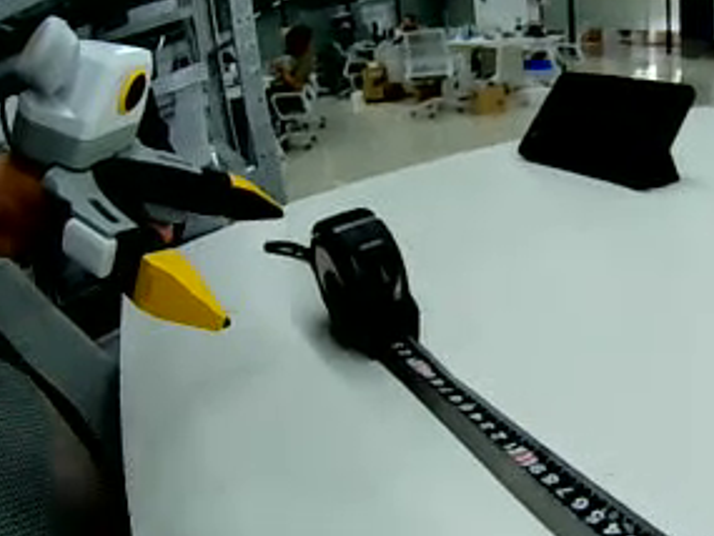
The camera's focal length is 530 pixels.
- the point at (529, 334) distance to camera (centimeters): 33.4
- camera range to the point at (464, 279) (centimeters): 41.8
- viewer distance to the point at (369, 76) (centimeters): 517.5
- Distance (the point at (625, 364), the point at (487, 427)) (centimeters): 10.2
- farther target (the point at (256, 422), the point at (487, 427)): point at (256, 422)
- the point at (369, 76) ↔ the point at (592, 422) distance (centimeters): 532.4
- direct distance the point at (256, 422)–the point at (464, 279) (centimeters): 20.0
